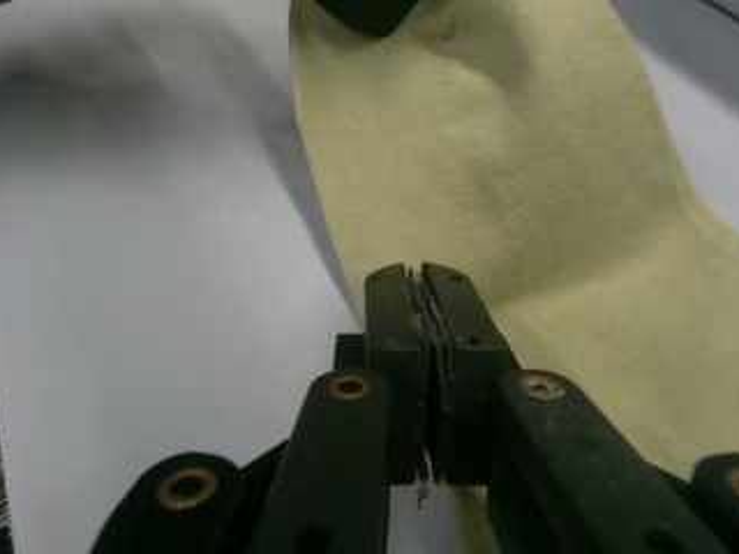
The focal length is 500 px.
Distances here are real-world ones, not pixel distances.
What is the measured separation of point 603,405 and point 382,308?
43 mm

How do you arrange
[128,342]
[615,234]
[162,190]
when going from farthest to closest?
1. [162,190]
2. [128,342]
3. [615,234]

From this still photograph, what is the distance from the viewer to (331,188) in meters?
0.108

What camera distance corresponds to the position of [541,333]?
95 millimetres

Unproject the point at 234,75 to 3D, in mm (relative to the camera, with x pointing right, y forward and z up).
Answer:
(-46, 171, 69)

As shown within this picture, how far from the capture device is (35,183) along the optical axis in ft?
0.506

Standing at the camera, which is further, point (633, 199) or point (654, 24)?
point (654, 24)

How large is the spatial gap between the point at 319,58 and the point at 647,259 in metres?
0.079

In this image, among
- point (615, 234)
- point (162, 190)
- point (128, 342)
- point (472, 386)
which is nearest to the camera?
point (472, 386)

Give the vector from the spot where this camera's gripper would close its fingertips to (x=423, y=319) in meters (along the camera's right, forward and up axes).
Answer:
(-0.001, -0.032, 0.000)

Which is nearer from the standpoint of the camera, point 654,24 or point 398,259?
point 398,259

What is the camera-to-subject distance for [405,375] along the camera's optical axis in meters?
0.071

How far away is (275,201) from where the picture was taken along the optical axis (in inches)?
5.60

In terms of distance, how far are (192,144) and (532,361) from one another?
12.1cm

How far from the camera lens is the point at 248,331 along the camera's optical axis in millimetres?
123

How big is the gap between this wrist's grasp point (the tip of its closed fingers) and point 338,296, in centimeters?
2.2

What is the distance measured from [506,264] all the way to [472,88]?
3.5 cm

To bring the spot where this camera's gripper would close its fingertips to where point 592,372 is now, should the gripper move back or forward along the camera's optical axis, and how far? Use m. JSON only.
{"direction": "back", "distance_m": 0.023}

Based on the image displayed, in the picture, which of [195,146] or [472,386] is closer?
[472,386]

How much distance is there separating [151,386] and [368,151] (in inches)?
2.94

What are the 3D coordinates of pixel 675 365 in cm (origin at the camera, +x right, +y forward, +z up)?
(5.4, 8.8, -1.6)

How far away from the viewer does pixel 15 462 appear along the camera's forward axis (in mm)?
113

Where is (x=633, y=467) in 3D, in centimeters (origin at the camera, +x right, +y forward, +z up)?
(2.8, 5.2, -2.0)

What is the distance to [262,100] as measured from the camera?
16.3cm

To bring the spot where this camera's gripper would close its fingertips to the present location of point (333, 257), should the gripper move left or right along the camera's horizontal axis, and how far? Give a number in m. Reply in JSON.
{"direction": "left", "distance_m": 0.018}

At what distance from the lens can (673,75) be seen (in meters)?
0.150
